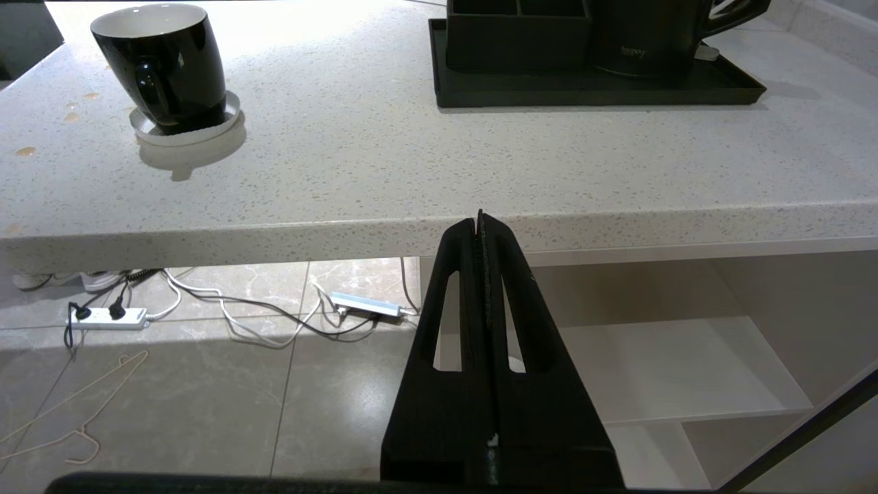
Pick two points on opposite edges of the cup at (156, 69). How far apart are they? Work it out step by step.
Physical size ≈ 8.2 cm
Edges: (119, 79), (218, 55)
Apparent size = √((218 − 119)² + (79 − 55)²) = 102 px
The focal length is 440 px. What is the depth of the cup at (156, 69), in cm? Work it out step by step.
Depth = focal length × physical size / apparent size = 440 × 8.2 / 102 = 35.4 cm
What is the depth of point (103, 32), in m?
0.360
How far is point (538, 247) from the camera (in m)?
0.342
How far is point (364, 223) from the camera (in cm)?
32.0
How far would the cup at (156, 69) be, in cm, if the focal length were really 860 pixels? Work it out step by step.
Depth = focal length × physical size / apparent size = 860 × 8.2 / 102 = 69.1 cm
